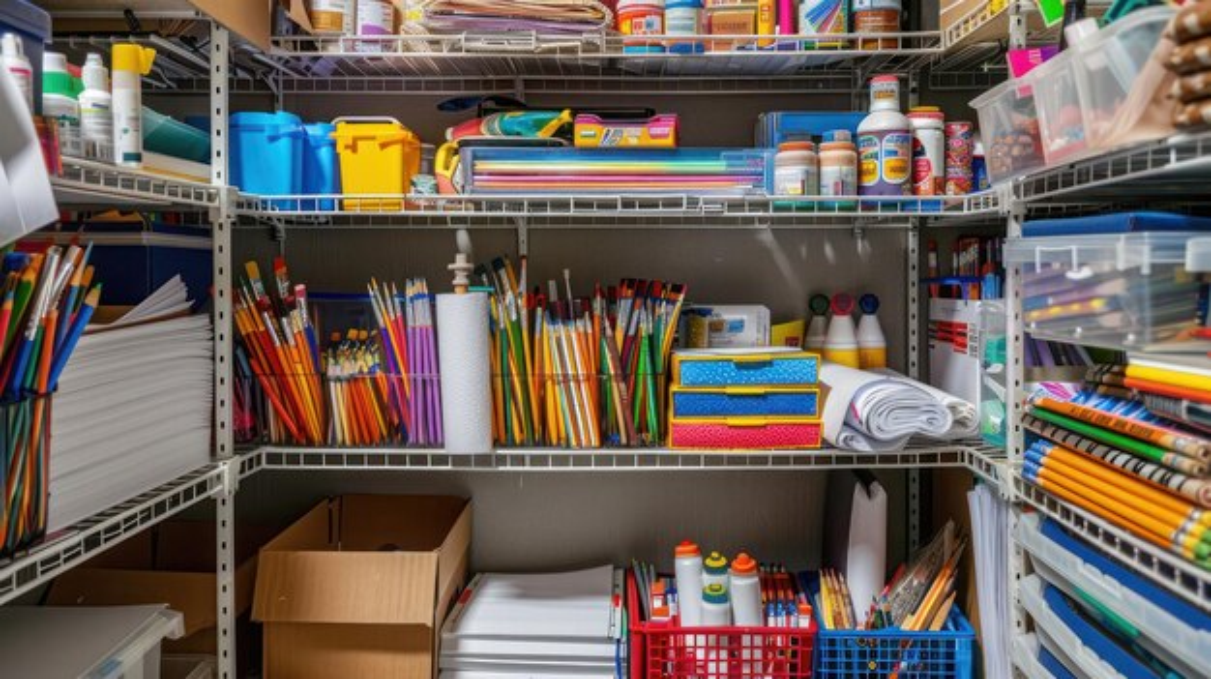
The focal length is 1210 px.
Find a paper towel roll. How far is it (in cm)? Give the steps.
Pixel: (465, 372)
Endpoints: (461, 295), (469, 453)
Apparent span = √((469 - 461)² + (453 - 295)²) = 158 px
Real span ≈ 28.2 cm
Depth = focal length · real span / apparent span = 1210 · 28.2 / 158 = 216.0 cm
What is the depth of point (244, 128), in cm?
222.7
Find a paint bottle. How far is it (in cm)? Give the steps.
Pixel: (130, 101)
Endpoints: (126, 165), (130, 45)
Apparent span = √((130 - 126)² + (165 - 45)²) = 120 px
Real span ≈ 18.3 cm
Depth = focal length · real span / apparent span = 1210 · 18.3 / 120 = 184.5 cm
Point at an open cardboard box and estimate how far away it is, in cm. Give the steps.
Pixel: (167, 577)
Endpoints: (51, 585), (256, 573)
Apparent span = √((256 - 51)² + (585 - 573)²) = 205 px
Real span ≈ 36.8 cm
Depth = focal length · real span / apparent span = 1210 · 36.8 / 205 = 217.2 cm
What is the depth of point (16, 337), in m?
1.56
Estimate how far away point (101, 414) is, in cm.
181.0
